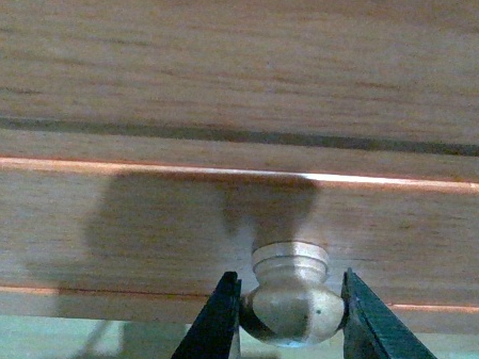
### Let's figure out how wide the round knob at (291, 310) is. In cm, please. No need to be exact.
2 cm

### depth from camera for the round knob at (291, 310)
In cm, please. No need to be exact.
9 cm

